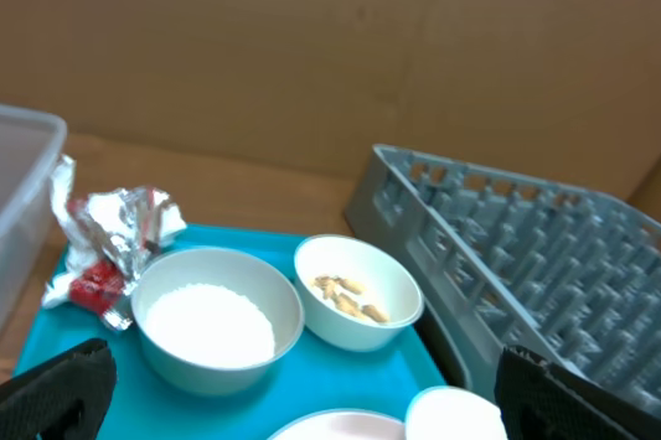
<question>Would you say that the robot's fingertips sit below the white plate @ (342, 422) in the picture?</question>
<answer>no</answer>
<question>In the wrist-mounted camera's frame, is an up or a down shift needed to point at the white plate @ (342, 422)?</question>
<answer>down</answer>
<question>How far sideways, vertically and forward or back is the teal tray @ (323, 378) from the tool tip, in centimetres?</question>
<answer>right: 1.3, down: 17.7 and forward: 15.5</answer>
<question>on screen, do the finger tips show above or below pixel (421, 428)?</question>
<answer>above</answer>
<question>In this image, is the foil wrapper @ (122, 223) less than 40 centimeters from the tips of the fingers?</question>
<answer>yes</answer>
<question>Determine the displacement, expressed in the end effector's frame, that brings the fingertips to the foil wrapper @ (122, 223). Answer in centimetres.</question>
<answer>left: 14.3, down: 6.9 and forward: 20.7</answer>
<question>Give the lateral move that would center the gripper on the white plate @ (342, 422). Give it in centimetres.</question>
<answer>right: 2.5</answer>
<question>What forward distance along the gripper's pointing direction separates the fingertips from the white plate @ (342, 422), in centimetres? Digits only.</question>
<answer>10.6</answer>
